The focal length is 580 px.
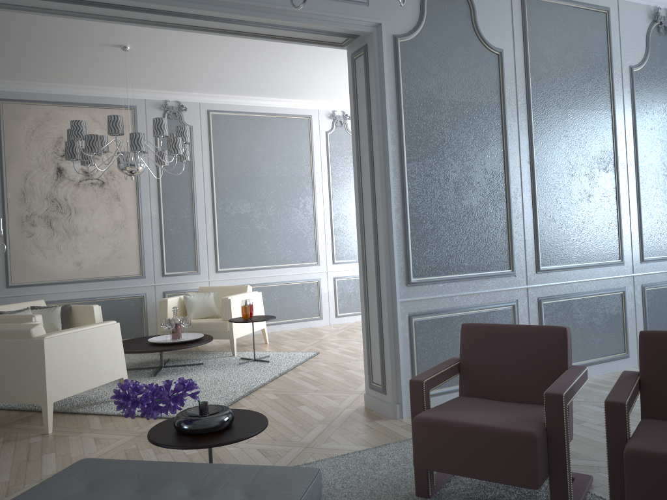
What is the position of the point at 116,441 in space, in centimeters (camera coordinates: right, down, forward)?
(-118, 109, 313)

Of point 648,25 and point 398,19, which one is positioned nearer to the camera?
point 398,19

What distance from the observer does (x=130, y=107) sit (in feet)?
20.1

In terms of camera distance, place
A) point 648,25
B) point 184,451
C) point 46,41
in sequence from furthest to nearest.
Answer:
point 46,41, point 648,25, point 184,451

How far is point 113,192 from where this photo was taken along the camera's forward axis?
19.8ft

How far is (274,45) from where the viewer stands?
501 cm

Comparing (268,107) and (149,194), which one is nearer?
(149,194)

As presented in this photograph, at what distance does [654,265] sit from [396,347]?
2299 millimetres

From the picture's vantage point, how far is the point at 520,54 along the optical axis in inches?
147

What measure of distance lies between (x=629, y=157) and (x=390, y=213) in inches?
82.1

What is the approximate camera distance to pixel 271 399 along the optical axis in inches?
150

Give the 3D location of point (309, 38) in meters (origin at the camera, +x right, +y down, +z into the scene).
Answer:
(-0.14, -1.15, 3.31)

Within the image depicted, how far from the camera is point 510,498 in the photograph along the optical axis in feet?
7.14

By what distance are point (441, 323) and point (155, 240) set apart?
12.6 feet

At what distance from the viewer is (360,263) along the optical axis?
3511 millimetres

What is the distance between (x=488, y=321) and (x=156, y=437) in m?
2.26

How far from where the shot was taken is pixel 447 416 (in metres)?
2.07

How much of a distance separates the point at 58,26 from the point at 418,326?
3.46 m

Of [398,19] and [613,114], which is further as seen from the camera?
[613,114]

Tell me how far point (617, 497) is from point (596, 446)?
0.93 m

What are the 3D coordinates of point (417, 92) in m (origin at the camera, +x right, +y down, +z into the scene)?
(0.49, -0.86, 3.37)

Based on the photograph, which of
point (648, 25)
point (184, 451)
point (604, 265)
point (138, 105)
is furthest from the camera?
point (138, 105)

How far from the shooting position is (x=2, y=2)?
104 inches
